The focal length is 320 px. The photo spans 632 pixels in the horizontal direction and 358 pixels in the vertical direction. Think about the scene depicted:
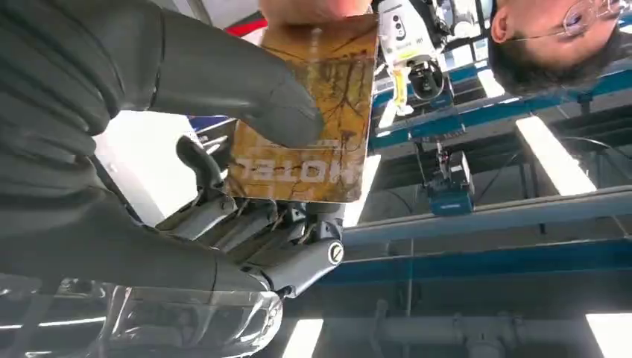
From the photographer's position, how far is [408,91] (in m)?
2.16

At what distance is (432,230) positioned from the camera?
2513 millimetres

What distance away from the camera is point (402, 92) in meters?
2.03

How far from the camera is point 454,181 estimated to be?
2.24 metres

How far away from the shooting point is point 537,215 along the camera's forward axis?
2.18m

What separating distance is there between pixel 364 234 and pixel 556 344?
1469 millimetres

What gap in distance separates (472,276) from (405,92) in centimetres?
129.5

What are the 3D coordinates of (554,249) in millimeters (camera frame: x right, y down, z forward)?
(1405, 402, 1882)

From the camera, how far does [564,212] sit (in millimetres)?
2108

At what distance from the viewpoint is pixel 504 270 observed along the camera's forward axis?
2.04m

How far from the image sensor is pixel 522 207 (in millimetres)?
2209

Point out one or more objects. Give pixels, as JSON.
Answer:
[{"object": "card", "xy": [339, 112]}]

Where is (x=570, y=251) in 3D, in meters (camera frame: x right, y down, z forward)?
(1.470, 0.407, 1.847)

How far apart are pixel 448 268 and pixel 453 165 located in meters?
0.71
